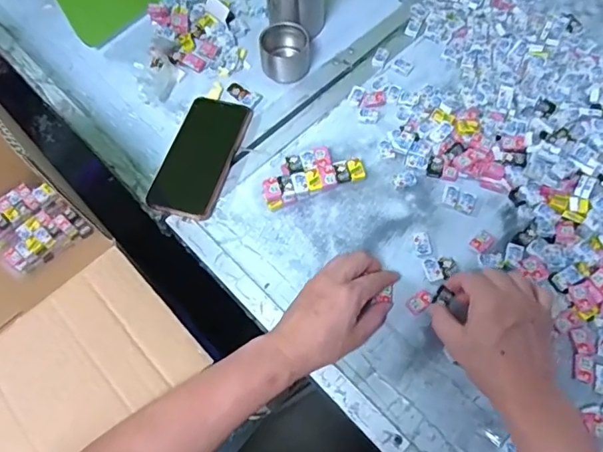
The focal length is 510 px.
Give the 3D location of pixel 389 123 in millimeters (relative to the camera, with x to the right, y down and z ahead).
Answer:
(109, -128, 629)

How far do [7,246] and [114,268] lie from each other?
1.241 ft

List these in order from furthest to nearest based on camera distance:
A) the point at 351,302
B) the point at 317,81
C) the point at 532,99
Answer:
the point at 317,81 > the point at 532,99 > the point at 351,302

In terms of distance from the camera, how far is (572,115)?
58.3 centimetres

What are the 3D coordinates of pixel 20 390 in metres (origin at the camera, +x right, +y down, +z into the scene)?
(-0.264, 0.155, 0.477)

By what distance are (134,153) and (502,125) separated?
450 mm

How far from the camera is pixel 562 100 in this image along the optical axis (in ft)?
1.958

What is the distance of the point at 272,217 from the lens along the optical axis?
592 mm

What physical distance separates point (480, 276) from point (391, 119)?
255 mm

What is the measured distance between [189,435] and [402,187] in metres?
0.354

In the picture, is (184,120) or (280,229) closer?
(280,229)

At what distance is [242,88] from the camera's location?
0.664 meters

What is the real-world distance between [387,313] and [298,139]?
24.2 centimetres

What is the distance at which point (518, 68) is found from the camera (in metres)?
0.633

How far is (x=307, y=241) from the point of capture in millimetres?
576

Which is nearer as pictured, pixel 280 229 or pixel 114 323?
pixel 114 323

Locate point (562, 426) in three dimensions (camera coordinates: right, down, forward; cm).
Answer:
(19.2, 14.7, 37.2)

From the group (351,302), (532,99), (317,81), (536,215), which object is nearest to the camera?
(351,302)

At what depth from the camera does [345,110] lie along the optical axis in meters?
0.649

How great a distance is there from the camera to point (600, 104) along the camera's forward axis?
579mm

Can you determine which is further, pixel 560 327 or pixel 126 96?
pixel 126 96

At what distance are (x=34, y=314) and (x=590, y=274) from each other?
56.5 cm

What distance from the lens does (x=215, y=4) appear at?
0.709m
